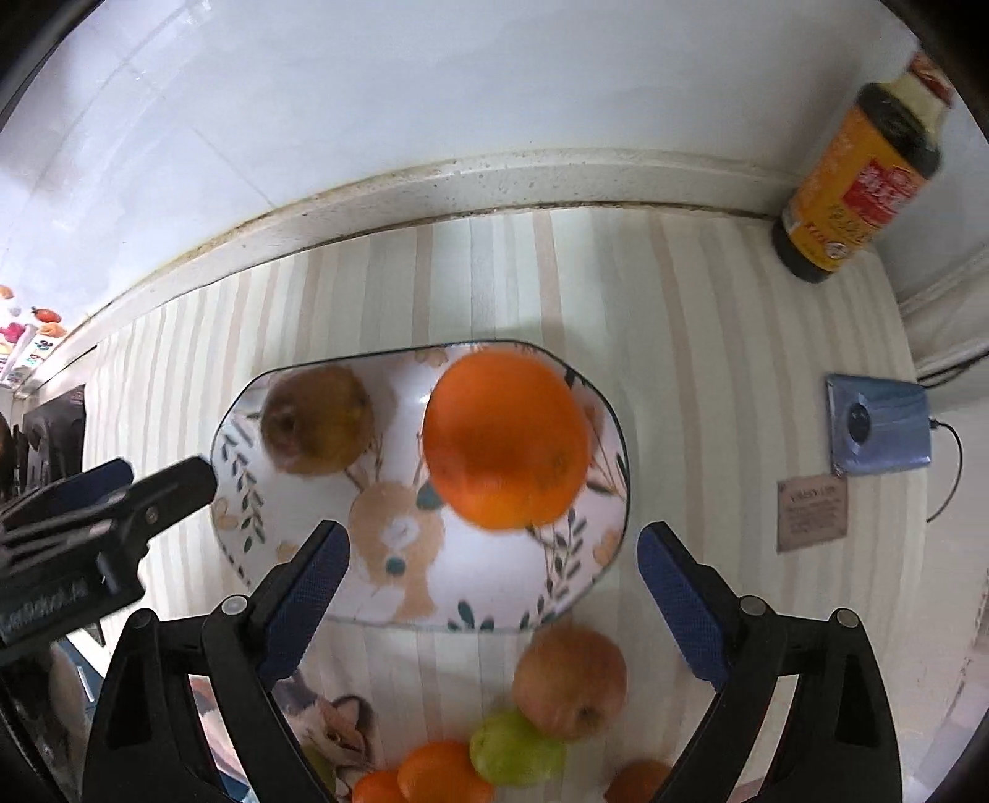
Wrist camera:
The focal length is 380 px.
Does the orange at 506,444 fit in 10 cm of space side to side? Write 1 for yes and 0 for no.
1
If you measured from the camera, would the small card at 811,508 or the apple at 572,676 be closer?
The apple.
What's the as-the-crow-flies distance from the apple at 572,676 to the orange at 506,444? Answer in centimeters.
About 11.7 cm.
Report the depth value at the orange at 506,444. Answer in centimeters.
About 14.4 cm.
